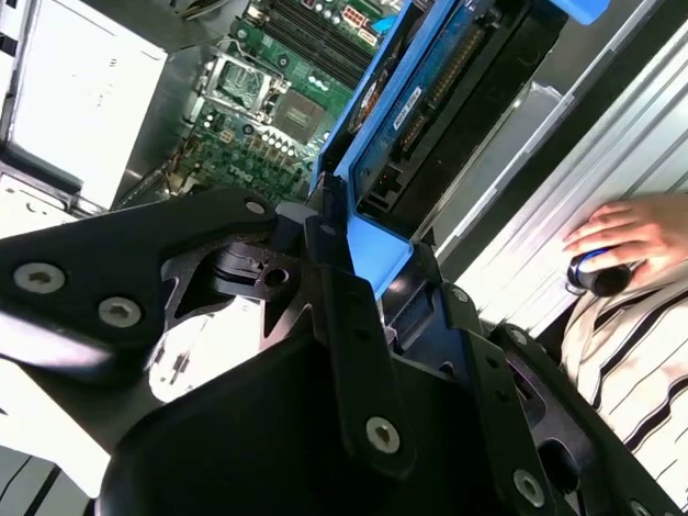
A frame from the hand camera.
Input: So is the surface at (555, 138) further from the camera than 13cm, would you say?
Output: yes
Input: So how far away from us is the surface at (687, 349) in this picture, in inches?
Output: 25.1in
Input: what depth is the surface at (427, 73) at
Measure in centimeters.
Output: 13.4cm
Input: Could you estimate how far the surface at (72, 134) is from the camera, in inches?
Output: 11.8in
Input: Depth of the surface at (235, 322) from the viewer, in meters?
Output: 0.582m
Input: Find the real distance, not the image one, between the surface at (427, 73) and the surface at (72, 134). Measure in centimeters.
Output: 27.2cm
